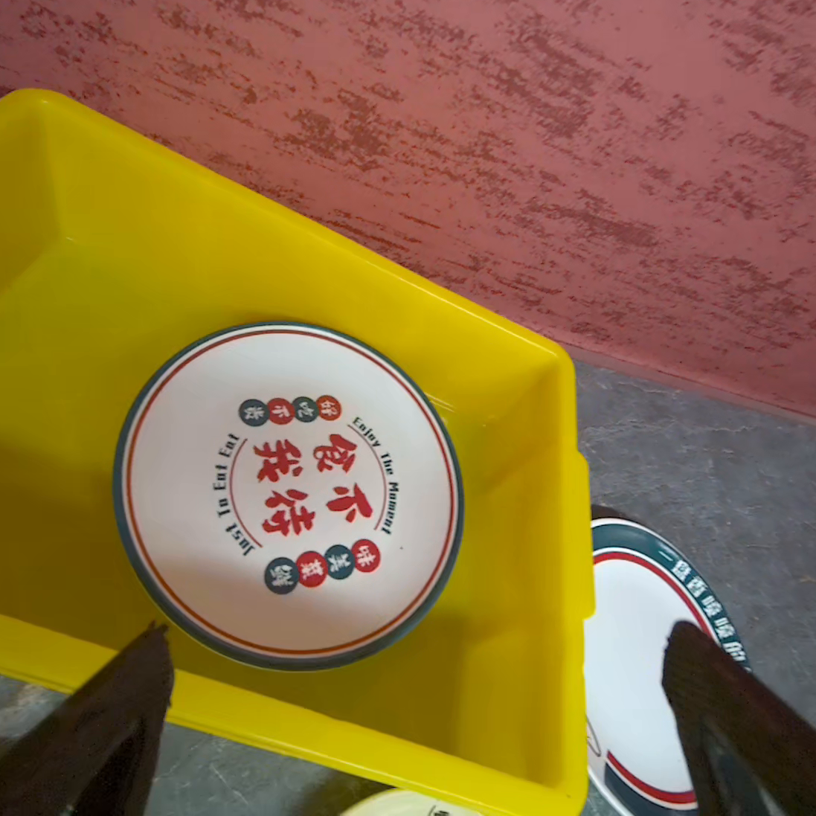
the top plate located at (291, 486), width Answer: 19.3 centimeters
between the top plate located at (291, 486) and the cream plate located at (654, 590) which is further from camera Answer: The cream plate
